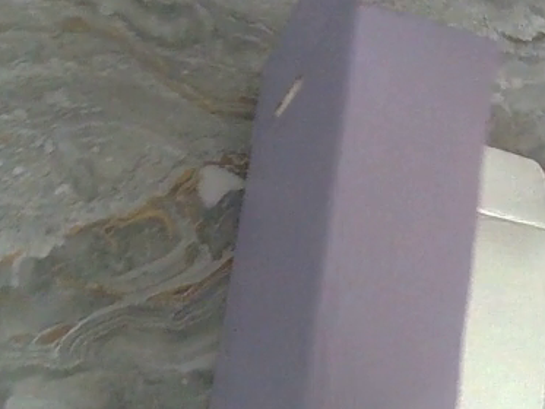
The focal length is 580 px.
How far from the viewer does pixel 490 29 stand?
12.78 inches

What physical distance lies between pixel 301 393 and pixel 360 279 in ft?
0.093

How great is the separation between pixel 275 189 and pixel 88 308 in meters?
0.105

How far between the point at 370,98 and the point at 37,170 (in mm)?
167

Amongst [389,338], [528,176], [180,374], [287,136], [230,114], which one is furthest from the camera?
[528,176]

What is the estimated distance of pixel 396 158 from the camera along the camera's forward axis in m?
0.133

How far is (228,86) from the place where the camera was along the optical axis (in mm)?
278

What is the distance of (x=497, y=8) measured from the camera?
0.328 meters

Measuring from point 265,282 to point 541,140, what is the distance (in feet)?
0.715

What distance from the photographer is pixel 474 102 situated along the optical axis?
14.0 centimetres

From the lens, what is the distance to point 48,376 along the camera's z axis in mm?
237

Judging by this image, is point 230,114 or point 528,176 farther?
point 528,176

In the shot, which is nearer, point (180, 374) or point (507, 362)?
point (180, 374)

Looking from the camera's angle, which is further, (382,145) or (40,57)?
(40,57)

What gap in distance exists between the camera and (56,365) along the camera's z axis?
0.782ft

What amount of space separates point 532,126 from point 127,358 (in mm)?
250

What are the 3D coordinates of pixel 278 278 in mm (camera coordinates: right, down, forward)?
(2, 22, 167)

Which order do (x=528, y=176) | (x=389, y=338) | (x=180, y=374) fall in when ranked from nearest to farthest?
(x=389, y=338), (x=180, y=374), (x=528, y=176)

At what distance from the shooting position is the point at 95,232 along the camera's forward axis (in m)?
0.252

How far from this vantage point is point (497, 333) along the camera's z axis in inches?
11.51

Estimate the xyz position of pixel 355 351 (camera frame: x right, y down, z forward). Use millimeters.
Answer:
(18, 32, 123)

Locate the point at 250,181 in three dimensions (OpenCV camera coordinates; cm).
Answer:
(-0.9, -0.9, 25.4)

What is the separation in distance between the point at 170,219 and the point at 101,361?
0.067 meters
